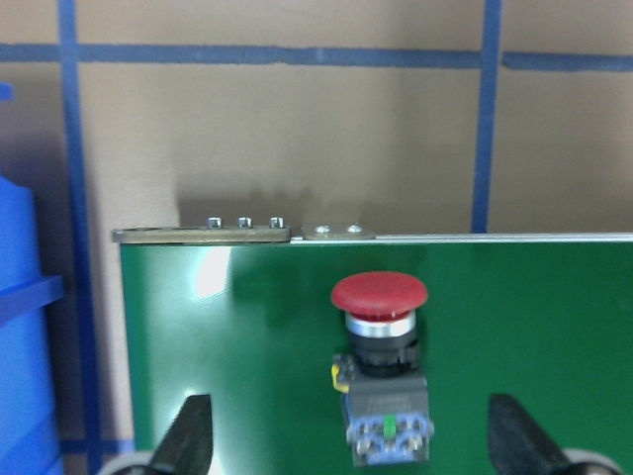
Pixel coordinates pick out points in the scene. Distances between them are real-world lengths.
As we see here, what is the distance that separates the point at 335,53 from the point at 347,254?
12.6 centimetres

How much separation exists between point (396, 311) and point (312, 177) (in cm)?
10.9

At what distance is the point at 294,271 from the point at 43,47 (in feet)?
0.64

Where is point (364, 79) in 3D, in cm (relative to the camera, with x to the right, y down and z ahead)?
(2.6, -9.3, 26.6)

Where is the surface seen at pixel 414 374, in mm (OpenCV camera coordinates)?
(42, 59, 202)

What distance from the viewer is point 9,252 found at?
23.9 cm

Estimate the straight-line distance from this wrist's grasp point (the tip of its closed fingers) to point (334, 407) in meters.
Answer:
0.06

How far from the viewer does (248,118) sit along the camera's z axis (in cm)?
26.7

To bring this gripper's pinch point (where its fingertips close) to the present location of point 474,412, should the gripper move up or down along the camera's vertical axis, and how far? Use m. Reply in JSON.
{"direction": "down", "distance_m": 0.026}

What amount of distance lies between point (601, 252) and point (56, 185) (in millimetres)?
293

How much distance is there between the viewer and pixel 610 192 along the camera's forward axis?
278 mm

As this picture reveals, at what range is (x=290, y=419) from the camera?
220 millimetres

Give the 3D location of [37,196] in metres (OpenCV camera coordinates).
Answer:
(-0.166, -0.025, 0.269)

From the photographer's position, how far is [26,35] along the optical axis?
257 mm

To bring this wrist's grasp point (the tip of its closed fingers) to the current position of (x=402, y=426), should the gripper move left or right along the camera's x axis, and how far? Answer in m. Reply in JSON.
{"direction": "right", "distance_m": 0.024}

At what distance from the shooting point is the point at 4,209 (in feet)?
0.77

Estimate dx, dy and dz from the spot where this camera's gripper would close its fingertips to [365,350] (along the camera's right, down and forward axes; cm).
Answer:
(0.8, -0.8, 4.2)

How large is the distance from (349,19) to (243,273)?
0.16 metres

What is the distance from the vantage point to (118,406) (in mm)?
289

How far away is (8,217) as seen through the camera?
0.24 m

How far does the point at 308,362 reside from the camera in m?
0.22

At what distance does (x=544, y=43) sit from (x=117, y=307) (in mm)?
298

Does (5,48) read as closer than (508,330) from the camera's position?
No
